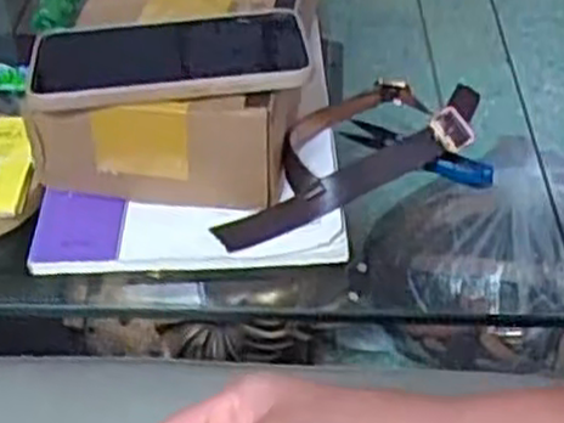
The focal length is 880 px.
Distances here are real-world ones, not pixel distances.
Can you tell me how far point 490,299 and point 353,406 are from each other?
0.579 metres

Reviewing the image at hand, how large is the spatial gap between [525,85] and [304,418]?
49.08 inches

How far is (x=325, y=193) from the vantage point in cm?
50.0

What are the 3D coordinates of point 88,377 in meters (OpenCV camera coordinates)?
(-0.112, 0.096, 0.510)

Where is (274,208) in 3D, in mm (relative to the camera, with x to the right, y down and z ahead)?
(-5, -2, 502)

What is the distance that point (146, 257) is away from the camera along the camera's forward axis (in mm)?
488

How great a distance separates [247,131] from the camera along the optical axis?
47.3 centimetres

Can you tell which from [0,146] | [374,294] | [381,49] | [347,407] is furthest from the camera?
[381,49]

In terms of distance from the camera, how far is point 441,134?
525mm

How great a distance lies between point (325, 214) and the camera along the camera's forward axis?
1.619 ft

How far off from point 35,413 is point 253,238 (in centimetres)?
15.6

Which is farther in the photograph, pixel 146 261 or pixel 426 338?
pixel 426 338

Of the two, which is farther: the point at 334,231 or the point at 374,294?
the point at 374,294

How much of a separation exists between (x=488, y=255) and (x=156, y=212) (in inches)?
16.83

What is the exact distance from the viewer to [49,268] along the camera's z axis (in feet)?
1.596

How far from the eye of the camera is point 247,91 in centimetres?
47.3

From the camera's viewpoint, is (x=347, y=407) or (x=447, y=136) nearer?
(x=347, y=407)

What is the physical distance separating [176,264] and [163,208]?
4.8 centimetres

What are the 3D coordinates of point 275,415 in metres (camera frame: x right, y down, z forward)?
(-0.003, 0.068, 0.300)

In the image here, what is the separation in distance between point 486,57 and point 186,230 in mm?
1028

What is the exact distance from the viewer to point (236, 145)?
1.575 feet

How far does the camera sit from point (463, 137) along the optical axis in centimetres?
51.9

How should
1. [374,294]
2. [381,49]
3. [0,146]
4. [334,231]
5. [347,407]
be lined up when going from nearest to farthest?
[347,407], [334,231], [0,146], [374,294], [381,49]
